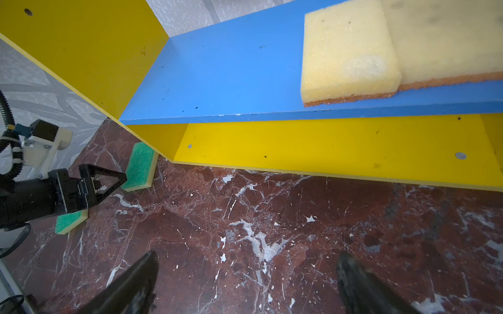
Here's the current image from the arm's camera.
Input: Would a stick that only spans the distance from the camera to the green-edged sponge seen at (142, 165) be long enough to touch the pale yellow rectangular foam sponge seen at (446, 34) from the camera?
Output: yes
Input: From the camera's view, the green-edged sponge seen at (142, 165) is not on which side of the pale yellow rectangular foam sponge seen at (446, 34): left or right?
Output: right
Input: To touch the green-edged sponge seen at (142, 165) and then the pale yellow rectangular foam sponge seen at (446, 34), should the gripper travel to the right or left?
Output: right
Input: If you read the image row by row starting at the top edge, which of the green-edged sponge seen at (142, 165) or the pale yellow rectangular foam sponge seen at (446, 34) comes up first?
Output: the pale yellow rectangular foam sponge
